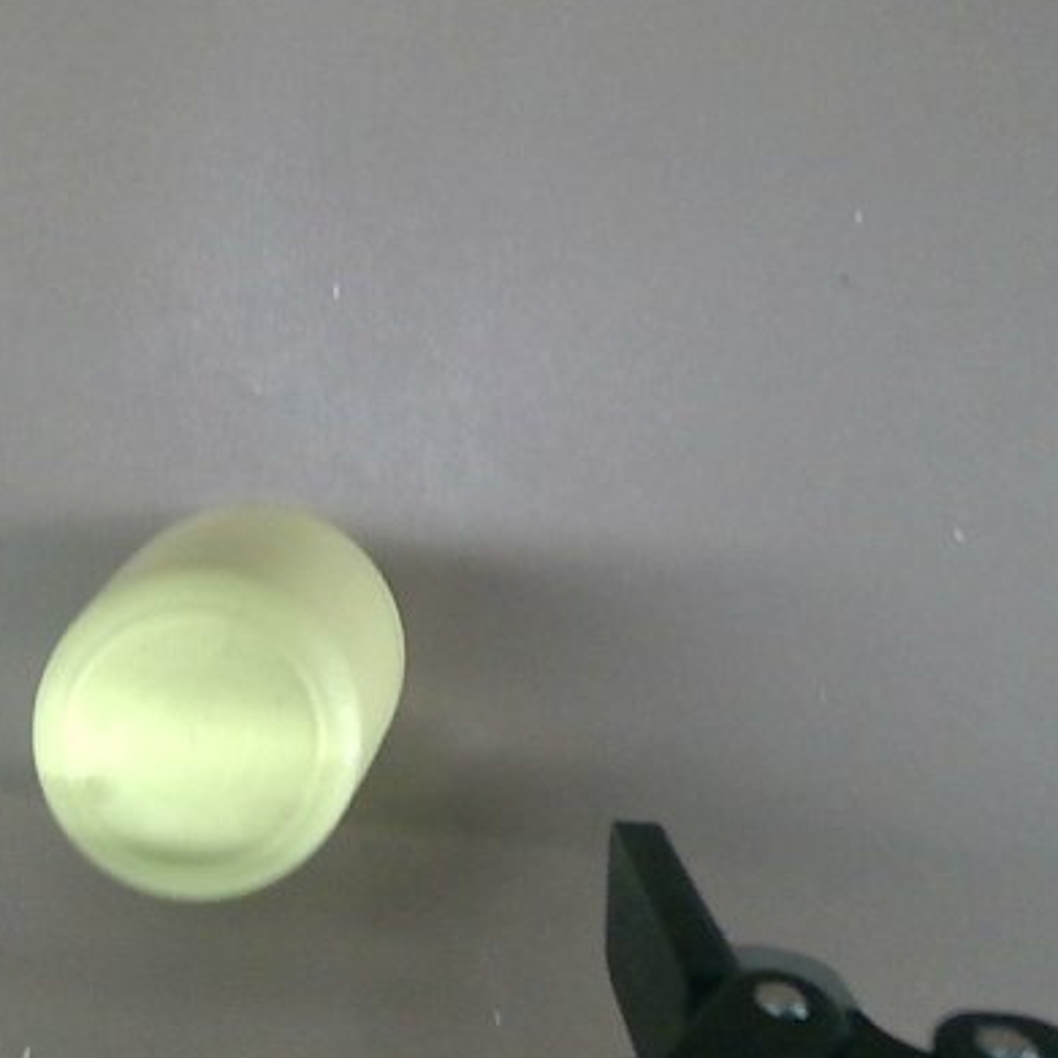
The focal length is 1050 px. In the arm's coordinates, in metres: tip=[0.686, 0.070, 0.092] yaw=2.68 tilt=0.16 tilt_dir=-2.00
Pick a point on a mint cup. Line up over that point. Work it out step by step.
Mint cup: pixel (218, 693)
Spot straight below the gripper: (312, 833)
Error right in the picture ≈ -0.014 m
Error up in the picture ≈ 0.024 m
Picture right, in the arm's axes = (cos(yaw), sin(yaw)) = (cos(2.68), sin(2.68)) = (-0.895, 0.445)
Picture up, in the arm's axes = (-sin(yaw), cos(yaw)) = (-0.445, -0.895)
Move = error right × picture right + error up × picture up = -0.014 × (-0.895, 0.445) + 0.024 × (-0.445, -0.895) = (0.002, -0.028) m
Goal = tip + move = (0.686, 0.070) + (0.002, -0.028) = (0.688, 0.042) m
Distance to move = √(0.002² + (-0.028)²) = 0.028 m
Lined up to begin with (within 0.02 m)? 0.028 ≥ 0.02, so no
